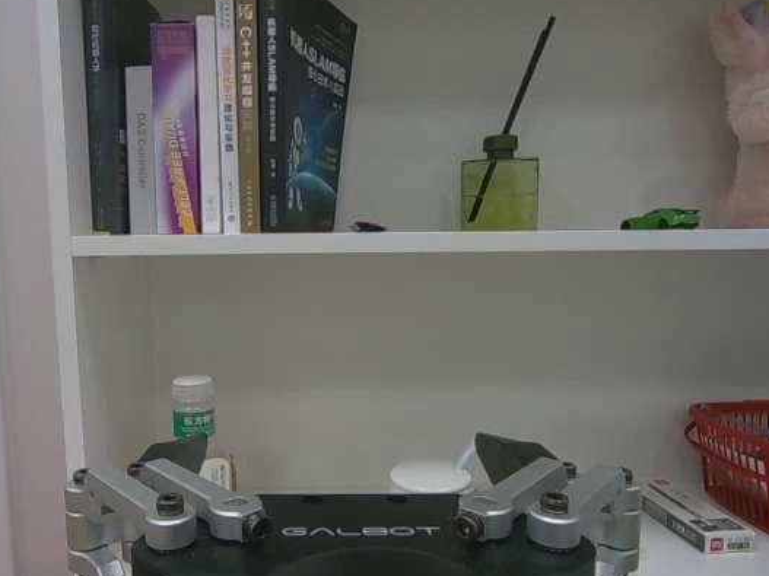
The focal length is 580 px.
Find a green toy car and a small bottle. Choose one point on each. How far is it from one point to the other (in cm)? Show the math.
Green toy car: at (669, 218), depth: about 59.9 cm
Small bottle: at (196, 398), depth: about 56.2 cm
Gap in the image plane: about 52.0 cm
Depth gap = 59.9 - 56.2 = 3.7 cm
Distance = sqrt(gap in the image plane^2 + depth gap^2) = sqrt(52.0^2 + 3.7^2) = 52.1 cm
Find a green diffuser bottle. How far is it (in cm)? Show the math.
Position in the image: (501, 206)
Edges: (461, 182), (537, 182)
Size in pixels = 537 - 461 = 76 px
Real size: about 8.7 cm
Depth = focal length * real size / size in pixels = 580 * 8.7 / 76 = 66.4 cm
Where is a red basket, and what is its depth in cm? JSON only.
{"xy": [734, 435], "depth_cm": 67.4}
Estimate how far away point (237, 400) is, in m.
0.78
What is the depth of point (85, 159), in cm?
55.3
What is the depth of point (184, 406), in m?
0.56
